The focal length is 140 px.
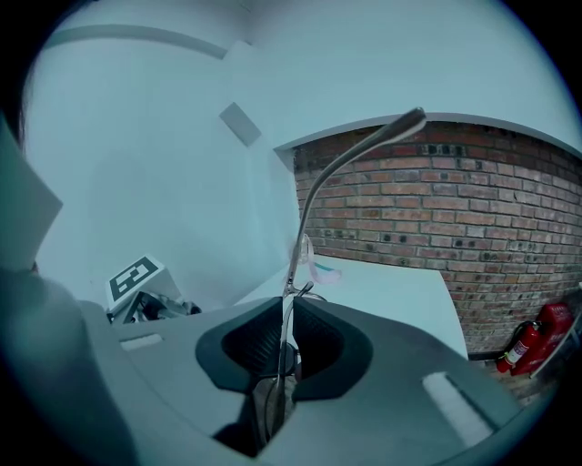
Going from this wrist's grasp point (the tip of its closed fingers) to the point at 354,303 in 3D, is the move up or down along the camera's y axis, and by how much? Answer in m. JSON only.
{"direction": "down", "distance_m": 0.212}

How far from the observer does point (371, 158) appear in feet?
1.824

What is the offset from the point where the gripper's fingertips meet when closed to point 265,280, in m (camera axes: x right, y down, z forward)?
(-0.170, 0.285, 0.792)

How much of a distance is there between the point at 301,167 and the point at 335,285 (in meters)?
0.675

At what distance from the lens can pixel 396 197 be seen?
538 millimetres

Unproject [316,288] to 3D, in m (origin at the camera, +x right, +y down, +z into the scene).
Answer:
(0.109, 0.246, 0.566)

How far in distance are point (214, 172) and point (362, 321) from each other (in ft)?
2.487

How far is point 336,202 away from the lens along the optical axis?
2.362 ft

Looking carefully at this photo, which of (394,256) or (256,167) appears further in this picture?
(256,167)

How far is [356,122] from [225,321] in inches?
27.08

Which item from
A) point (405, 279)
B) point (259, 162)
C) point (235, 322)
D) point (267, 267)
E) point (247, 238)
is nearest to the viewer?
point (235, 322)

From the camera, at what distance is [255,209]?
0.797 m

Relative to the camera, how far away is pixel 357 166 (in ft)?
1.977

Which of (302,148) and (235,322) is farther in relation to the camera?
(302,148)

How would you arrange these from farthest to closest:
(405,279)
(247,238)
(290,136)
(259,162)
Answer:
(247,238), (259,162), (290,136), (405,279)

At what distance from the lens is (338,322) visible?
6.5 centimetres

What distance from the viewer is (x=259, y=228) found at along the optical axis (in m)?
0.822

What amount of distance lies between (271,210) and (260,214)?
0.284 feet

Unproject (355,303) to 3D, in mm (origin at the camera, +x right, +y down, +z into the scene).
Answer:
(236, 265, 444)

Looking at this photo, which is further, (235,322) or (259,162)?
(259,162)

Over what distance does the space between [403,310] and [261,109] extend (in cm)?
109.5

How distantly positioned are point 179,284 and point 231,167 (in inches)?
24.86

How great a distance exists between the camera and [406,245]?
0.556 meters

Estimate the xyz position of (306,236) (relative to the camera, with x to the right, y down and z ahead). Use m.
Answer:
(0.085, 0.026, 0.762)

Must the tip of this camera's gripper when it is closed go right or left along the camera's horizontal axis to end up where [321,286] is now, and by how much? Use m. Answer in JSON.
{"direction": "right", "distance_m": 0.141}

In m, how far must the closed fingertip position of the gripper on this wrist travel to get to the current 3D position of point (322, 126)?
0.662

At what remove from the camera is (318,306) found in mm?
85
